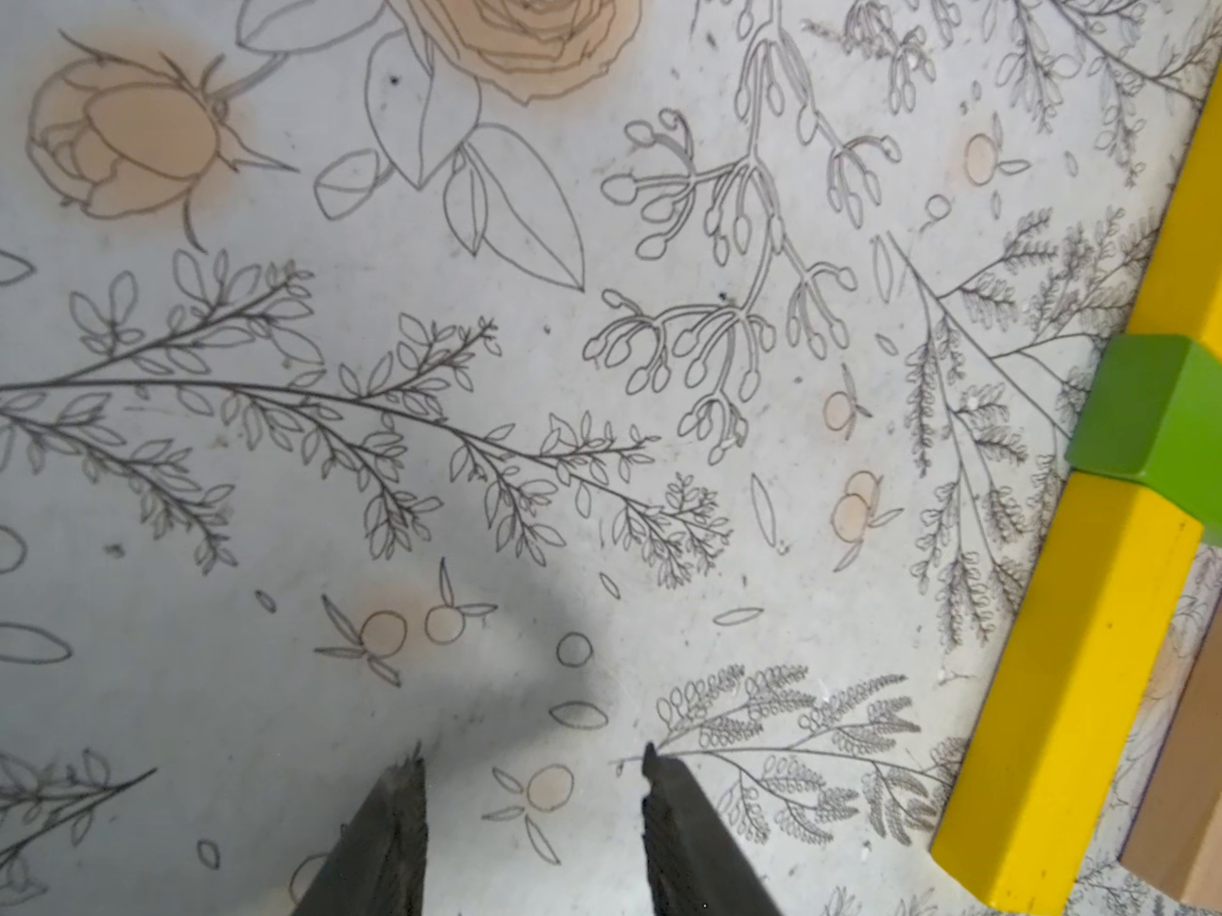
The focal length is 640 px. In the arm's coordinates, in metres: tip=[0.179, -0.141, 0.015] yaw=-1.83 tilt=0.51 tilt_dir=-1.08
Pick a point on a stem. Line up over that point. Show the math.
Stem: pixel (1068, 691)
Where the gripper would land: (501, 755)
Gap right in the picture ≈ 0.121 m
Gap up in the picture ≈ -0.008 m, ignoring height (the point only appears above the landing spot because of the viewpoint)
Picture right, in the arm's axes = (cos(yaw), sin(yaw)) = (cos(-1.83), sin(-1.83)) = (-0.256, -0.967)
Picture up, in the arm's axes = (-sin(yaw), cos(yaw)) = (0.967, -0.256)
Move = gap right × picture right + gap up × picture up = 0.121 × (-0.256, -0.967) + (-0.008) × (0.967, -0.256) = (-0.039, -0.115) m
Target = tip + move = (0.179, -0.141) + (-0.039, -0.115) = (0.140, -0.256) m
Length of the move = √((-0.039)² + (-0.115)²) = 0.121 m
Lined up before moving (within 0.02 m)? 0.121 ≥ 0.02, so no
